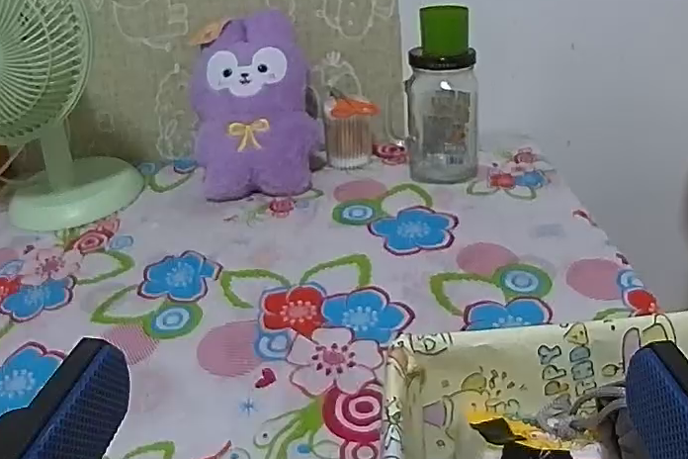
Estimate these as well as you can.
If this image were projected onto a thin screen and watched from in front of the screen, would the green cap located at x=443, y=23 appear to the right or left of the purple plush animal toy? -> right
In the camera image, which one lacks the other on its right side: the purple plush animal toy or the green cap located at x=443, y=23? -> the green cap
